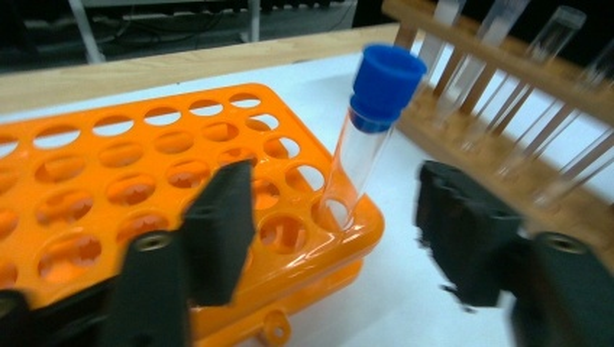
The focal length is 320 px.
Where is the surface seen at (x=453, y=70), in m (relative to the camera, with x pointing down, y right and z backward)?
(-0.086, 0.121, -0.258)

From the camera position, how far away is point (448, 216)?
0.08 m

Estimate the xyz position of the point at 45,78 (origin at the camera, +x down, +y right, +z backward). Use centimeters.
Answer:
(-8.6, -23.5, -28.0)

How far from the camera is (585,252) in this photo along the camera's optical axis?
6.2 centimetres

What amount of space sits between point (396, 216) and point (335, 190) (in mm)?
97

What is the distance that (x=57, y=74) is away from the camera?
288 mm

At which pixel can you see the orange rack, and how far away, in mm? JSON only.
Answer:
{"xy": [145, 188], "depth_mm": 128}

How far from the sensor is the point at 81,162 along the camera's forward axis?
0.13m

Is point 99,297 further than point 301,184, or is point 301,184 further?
point 301,184

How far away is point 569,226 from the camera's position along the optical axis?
7.41 inches

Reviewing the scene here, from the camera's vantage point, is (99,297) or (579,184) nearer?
(99,297)

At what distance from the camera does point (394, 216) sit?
0.642ft

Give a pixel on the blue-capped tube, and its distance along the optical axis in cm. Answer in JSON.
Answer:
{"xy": [369, 136], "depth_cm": 8.9}

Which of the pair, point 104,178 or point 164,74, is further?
point 164,74

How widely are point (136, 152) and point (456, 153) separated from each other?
202mm

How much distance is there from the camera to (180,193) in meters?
0.13

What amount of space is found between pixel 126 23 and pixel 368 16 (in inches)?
50.74

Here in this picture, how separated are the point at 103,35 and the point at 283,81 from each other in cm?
173.4

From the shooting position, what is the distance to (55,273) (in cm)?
10.0
